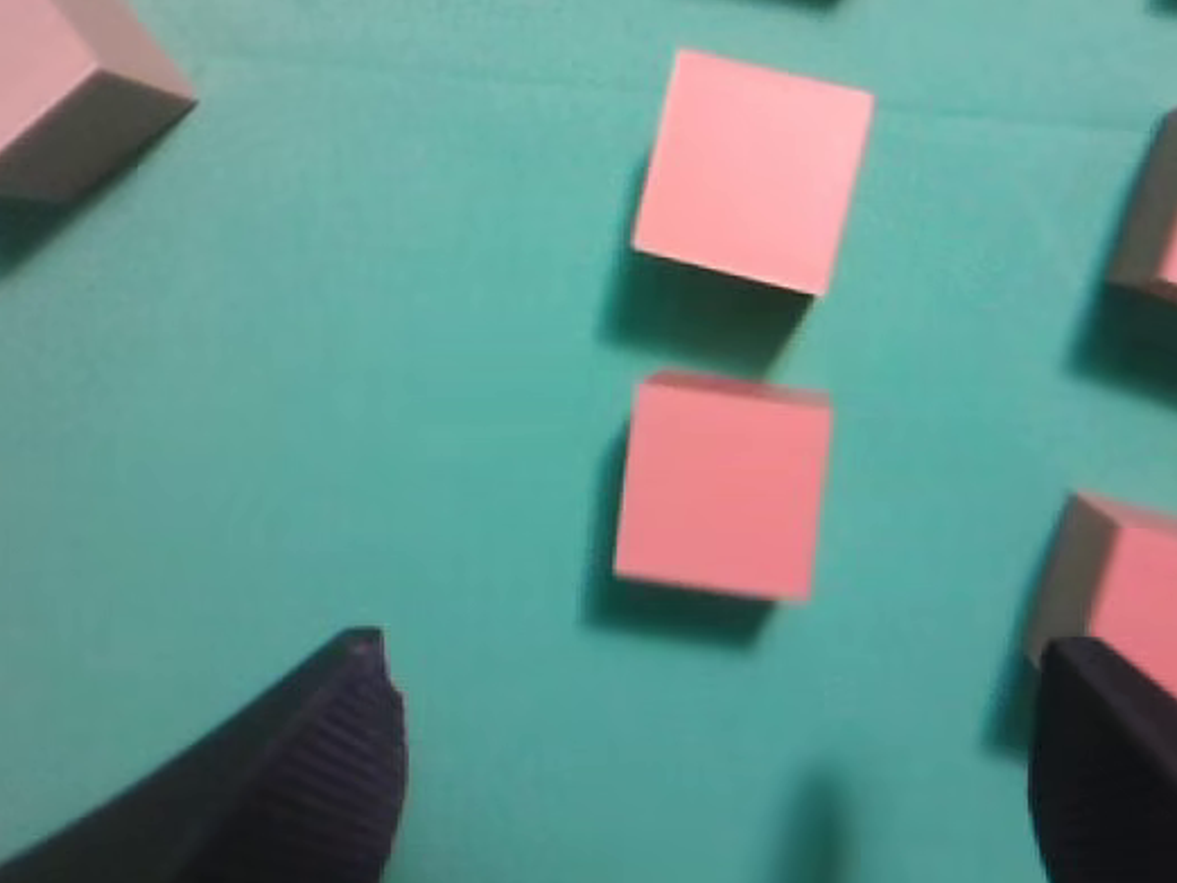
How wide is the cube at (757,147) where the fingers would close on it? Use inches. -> 1.2 in
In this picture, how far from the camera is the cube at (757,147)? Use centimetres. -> 16.2 cm
